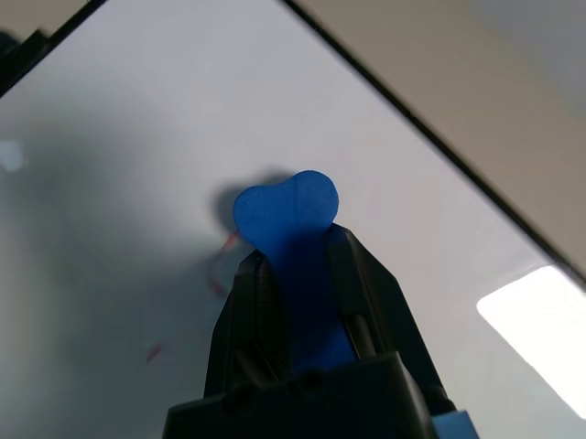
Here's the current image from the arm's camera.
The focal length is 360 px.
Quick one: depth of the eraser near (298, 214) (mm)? 129 mm
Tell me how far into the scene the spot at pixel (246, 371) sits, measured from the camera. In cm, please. 8.6 cm
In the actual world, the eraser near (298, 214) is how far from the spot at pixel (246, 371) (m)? 0.059 m
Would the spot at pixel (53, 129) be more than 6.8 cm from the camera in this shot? yes
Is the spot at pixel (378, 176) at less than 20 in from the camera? yes
